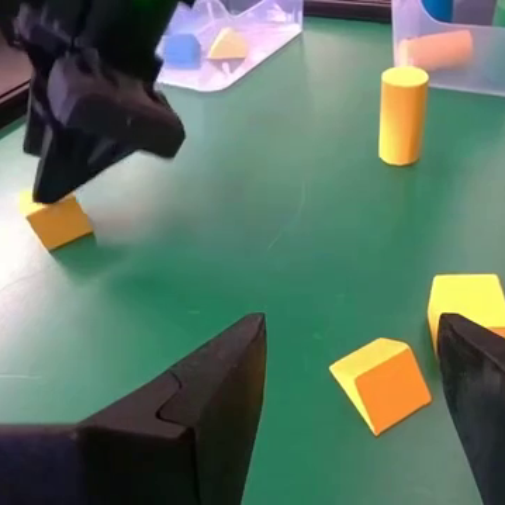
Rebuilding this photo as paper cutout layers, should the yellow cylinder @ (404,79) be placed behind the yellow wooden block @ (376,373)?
yes
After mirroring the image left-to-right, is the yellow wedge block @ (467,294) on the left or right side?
left
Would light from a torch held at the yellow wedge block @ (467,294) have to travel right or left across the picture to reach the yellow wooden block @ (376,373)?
left
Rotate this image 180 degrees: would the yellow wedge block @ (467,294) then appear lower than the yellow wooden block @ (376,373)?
yes
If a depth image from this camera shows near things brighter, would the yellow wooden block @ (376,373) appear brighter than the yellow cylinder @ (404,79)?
yes
